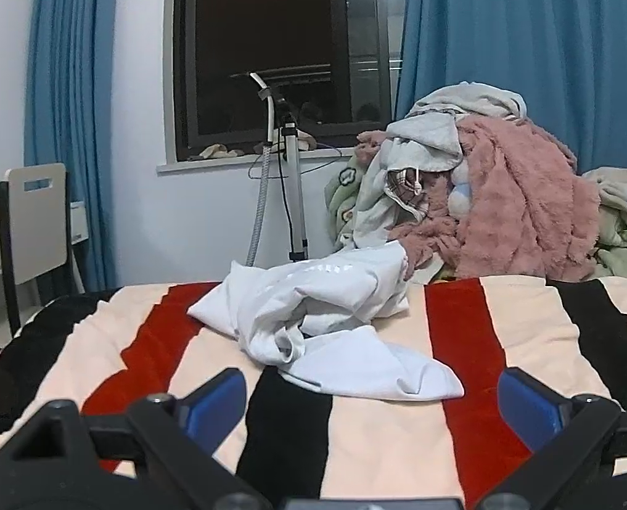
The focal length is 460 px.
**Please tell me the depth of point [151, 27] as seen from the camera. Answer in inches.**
About 72.0 in.

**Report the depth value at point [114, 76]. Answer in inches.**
About 74.5 in.

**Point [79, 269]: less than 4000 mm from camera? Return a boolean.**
True

